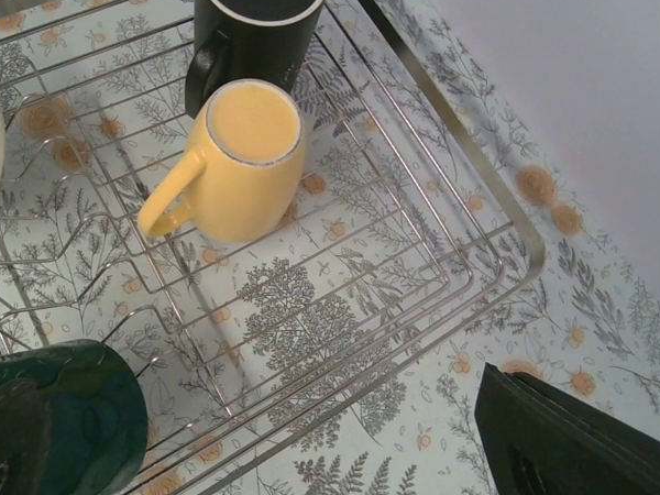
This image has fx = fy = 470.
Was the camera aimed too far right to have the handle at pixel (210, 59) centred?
Yes
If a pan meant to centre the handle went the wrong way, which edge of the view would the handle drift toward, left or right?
Left
